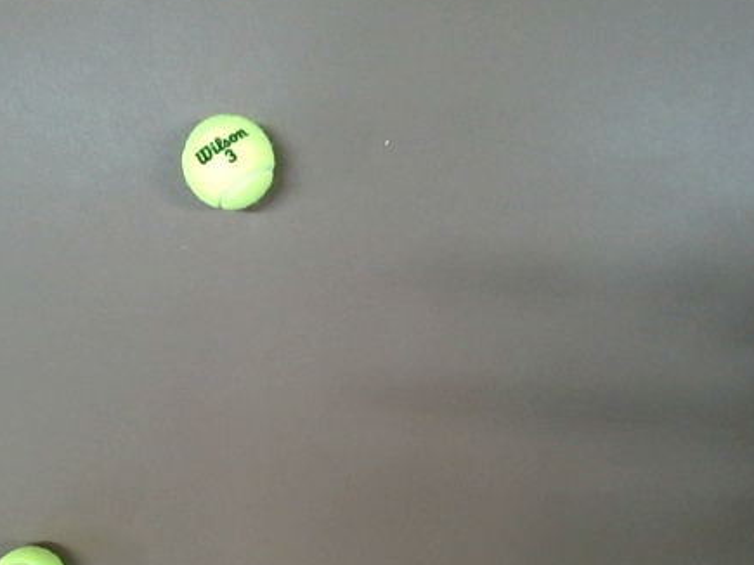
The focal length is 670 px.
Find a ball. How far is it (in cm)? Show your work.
Pixel: (226, 155)
Endpoints: (228, 115), (228, 208)
Size in the image = 208 − 115 = 93 px
True size ≈ 6.6 cm
Depth = focal length × true size ÷ size in the image = 670 × 6.6 ÷ 93 = 47.5 cm
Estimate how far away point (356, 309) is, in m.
0.570
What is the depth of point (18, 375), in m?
0.598
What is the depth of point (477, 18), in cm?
50.3
